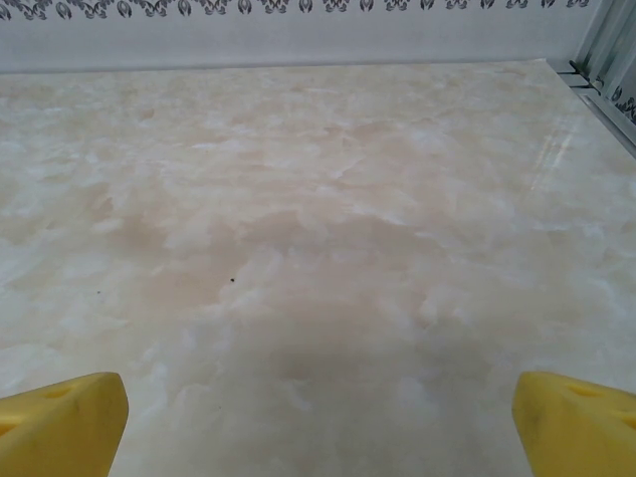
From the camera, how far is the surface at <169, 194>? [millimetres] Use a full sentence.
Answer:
The distance from the camera to the surface at <169, 194> is 263mm.
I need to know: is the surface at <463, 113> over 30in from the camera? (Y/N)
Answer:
N
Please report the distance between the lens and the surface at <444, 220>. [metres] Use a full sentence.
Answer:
The surface at <444, 220> has a depth from the camera of 0.242m.
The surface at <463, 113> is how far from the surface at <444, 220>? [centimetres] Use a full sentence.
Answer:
A straight line from the surface at <444, 220> to the surface at <463, 113> would be 13.1cm long.
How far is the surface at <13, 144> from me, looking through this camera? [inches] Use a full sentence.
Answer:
The camera is separated from the surface at <13, 144> by 12.1in.
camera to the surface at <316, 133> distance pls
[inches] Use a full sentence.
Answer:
Measured from the camera, the surface at <316, 133> is 12.1in away.
